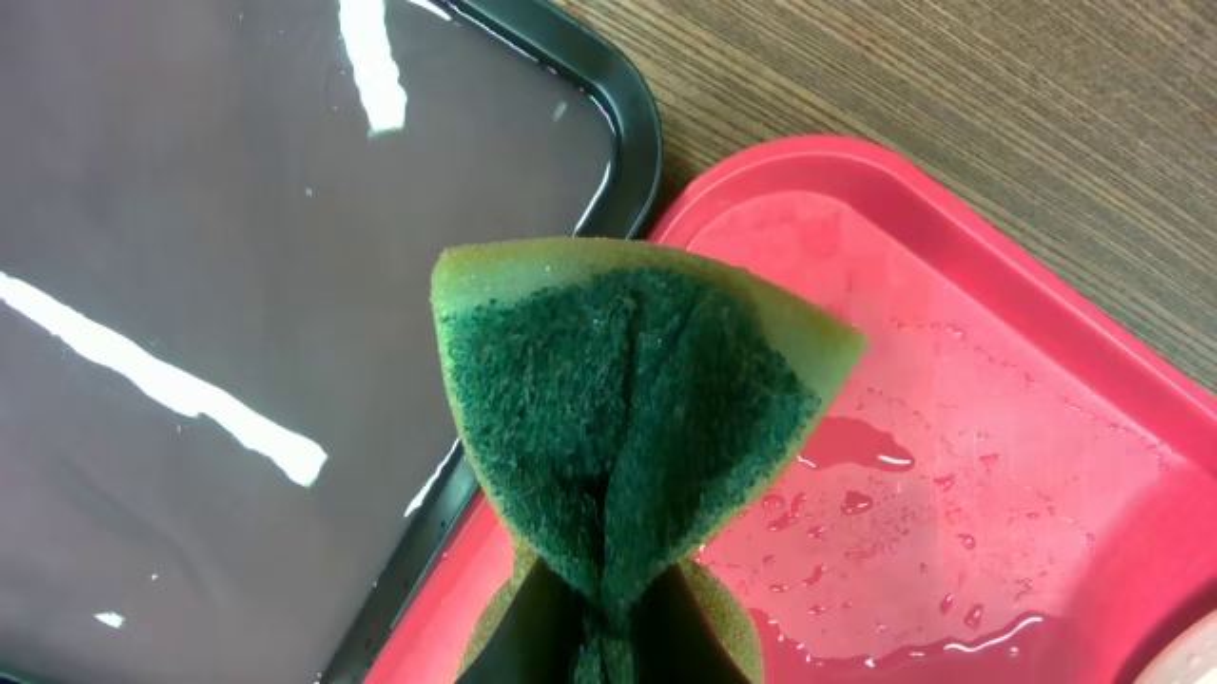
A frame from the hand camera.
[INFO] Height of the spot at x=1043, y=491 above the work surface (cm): 0.0
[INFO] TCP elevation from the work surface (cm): 9.4
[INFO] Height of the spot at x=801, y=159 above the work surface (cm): 1.5
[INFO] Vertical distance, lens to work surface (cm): 17.6
